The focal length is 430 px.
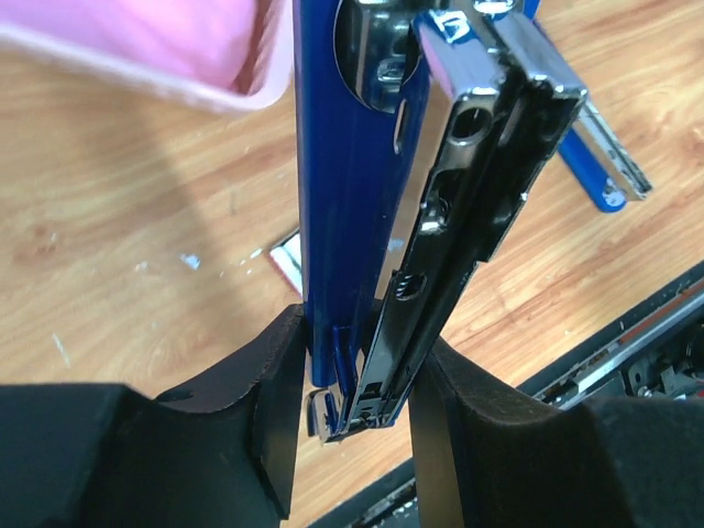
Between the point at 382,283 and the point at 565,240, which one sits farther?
the point at 565,240

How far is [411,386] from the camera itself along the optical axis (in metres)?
0.118

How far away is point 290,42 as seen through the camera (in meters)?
0.201

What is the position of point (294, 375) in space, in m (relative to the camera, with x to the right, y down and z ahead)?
(-0.016, 0.028, 0.110)

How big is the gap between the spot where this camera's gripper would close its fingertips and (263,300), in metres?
0.165

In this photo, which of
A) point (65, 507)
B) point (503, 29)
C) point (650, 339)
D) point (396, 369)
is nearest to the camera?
point (65, 507)

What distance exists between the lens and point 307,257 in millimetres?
104

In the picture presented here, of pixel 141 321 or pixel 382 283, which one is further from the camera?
pixel 141 321

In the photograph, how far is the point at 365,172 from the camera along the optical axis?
0.083m

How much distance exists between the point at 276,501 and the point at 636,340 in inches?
17.96

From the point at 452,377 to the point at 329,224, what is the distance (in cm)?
4.1

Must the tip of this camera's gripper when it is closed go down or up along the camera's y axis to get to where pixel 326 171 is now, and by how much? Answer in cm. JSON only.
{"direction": "up", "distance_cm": 3.7}

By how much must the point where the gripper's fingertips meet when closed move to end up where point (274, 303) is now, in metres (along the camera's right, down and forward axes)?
(-0.059, 0.006, 0.154)

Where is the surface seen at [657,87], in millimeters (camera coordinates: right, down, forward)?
(274, -166, 389)

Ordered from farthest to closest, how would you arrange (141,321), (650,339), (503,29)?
(650,339)
(141,321)
(503,29)

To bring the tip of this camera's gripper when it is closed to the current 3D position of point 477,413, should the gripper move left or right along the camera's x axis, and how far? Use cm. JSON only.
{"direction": "right", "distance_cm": 1.9}

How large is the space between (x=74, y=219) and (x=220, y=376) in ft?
0.750

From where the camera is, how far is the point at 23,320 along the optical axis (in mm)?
255

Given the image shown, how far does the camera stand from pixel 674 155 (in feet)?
1.341

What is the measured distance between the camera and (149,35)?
21.7 centimetres

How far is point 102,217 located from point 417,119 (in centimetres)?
25.8

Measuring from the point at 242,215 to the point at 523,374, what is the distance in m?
0.280

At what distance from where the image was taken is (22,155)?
0.243 m

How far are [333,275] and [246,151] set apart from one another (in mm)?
202

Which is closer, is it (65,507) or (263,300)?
(65,507)

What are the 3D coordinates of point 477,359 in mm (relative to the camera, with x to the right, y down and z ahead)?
(102, 78, 367)

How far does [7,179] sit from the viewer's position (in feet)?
0.794
